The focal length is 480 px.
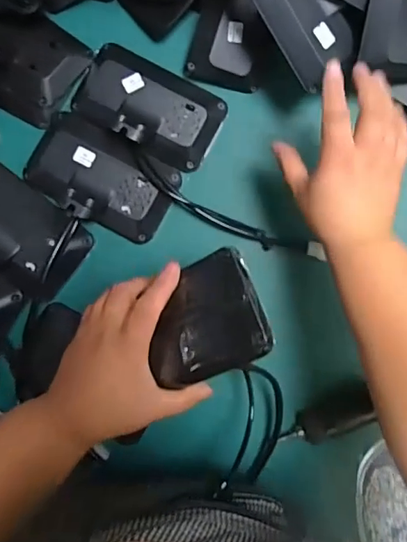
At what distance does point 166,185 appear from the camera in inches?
20.63

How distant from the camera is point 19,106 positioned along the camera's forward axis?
1.729ft

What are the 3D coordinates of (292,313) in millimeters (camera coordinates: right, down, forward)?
(103, 45, 556)

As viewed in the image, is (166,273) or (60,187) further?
(60,187)

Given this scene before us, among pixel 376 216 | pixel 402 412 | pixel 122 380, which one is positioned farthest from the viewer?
pixel 122 380

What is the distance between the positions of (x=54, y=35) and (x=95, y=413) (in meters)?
0.39

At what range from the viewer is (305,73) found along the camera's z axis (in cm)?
43.0

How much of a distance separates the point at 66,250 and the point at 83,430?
7.48 inches

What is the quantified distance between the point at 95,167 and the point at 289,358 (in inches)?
11.90

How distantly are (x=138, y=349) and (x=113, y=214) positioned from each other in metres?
0.17

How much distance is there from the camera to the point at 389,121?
1.227ft

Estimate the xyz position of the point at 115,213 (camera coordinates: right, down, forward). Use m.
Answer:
(-0.094, -0.065, 0.524)

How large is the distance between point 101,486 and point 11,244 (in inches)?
10.24

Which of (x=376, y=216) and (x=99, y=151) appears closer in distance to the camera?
(x=376, y=216)

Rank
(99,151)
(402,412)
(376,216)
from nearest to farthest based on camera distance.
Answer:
1. (402,412)
2. (376,216)
3. (99,151)

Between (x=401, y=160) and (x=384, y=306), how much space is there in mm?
131

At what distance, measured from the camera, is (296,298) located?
1.818 feet

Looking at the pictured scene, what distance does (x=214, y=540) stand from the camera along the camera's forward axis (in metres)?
0.38

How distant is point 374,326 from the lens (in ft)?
1.17

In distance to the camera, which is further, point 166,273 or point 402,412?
point 166,273

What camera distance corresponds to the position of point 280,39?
0.42m

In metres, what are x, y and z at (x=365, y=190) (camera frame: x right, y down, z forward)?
(0.132, -0.066, 0.374)

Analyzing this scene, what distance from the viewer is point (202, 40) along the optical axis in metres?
0.49
